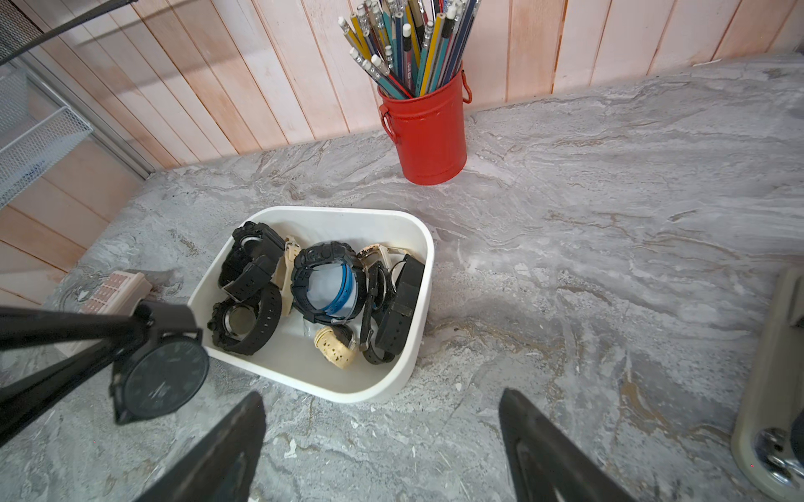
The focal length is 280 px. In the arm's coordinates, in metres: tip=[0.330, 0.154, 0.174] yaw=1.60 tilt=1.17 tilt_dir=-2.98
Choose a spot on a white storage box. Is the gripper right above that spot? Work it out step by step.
White storage box: at (289, 359)
Spot straight below the gripper: (451, 455)
Gap right in the image ~ -0.158 m
Gap up in the image ~ 0.081 m
Image right, in the arm's axes = (cos(yaw), sin(yaw)) = (cos(1.60), sin(1.60)) = (-0.029, 1.000)
Image up, in the arm's axes = (-sin(yaw), cos(yaw)) = (-1.000, -0.029)
Move = gap right * image right + gap up * image up = -0.158 * (-0.029, 1.000) + 0.081 * (-1.000, -0.029) = (-0.076, -0.160) m
New position = tip + move = (0.330, 0.154) + (-0.076, -0.160) = (0.254, -0.006) m
Distance to move = sqrt((-0.076)**2 + (-0.160)**2) = 0.177 m
Lined up (within 0.02 m)? 0.177 >= 0.02, so no
